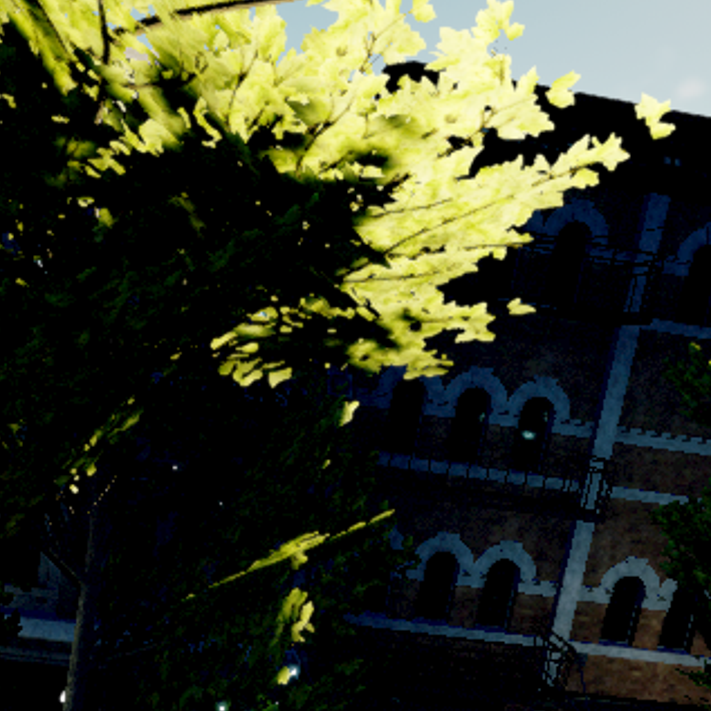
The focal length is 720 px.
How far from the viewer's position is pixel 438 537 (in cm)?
1085

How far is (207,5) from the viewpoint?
8.07ft

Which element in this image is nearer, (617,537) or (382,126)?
(382,126)

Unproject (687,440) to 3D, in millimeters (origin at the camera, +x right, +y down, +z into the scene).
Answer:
(4918, 1421, 11647)

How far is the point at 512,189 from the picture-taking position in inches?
154

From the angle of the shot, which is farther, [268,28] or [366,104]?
[366,104]

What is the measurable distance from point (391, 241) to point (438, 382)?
22.3 feet

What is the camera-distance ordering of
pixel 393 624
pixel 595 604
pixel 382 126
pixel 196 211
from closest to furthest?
pixel 382 126
pixel 196 211
pixel 393 624
pixel 595 604

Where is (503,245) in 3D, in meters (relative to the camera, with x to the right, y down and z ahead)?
(0.79, -0.56, 4.34)

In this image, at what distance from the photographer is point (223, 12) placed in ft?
8.03

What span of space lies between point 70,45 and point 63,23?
0.38 ft

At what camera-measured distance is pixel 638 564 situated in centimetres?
1149

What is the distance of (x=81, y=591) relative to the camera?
6.26 metres

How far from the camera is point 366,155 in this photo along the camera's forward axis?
3581 mm

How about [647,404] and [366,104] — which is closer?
[366,104]

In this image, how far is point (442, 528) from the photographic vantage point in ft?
35.7

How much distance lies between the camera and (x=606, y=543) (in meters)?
11.4

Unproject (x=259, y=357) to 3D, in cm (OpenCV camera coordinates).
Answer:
(-78, 5, 568)

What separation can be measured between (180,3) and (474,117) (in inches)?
56.3

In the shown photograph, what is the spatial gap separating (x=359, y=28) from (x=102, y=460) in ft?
12.5

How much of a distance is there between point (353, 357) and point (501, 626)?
299 inches

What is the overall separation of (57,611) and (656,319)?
9679 mm

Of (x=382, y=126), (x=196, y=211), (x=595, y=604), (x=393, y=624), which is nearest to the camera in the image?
(x=382, y=126)
